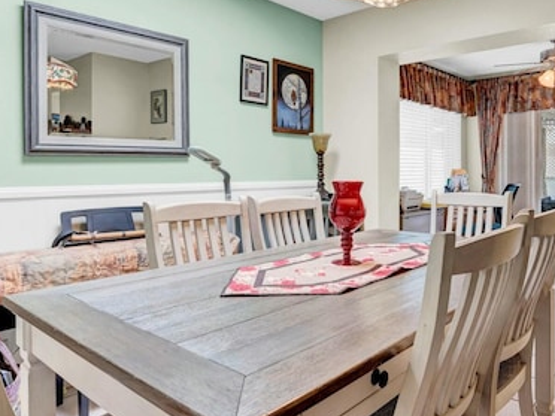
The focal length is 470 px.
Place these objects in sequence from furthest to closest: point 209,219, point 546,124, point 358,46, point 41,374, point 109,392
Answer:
point 546,124, point 358,46, point 209,219, point 41,374, point 109,392

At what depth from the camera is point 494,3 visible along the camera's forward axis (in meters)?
2.81

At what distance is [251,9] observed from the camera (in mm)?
3385

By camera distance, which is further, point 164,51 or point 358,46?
point 358,46

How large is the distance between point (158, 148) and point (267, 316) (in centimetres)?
204

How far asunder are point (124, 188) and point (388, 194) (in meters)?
1.98

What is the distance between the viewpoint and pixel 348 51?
371 cm

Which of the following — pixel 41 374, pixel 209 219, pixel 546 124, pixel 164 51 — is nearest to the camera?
pixel 41 374

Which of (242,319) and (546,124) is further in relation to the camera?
(546,124)

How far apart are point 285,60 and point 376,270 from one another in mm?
2503

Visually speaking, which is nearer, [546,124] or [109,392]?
[109,392]

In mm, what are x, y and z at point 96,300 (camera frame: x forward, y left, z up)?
(1324, 470, -242)

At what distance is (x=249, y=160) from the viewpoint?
11.3 ft

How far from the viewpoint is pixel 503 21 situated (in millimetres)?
2767

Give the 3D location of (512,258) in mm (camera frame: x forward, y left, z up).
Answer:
(944, -502, -109)

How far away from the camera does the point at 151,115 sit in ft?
9.69

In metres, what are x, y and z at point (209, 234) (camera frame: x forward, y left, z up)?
(2.03, 0.28, -0.11)

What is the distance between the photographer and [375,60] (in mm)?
3515

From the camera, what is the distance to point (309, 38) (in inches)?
150

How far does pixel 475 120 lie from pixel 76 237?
535cm

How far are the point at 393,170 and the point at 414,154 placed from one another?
187 cm

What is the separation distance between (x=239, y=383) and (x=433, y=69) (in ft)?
17.3

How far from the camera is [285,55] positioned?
143 inches
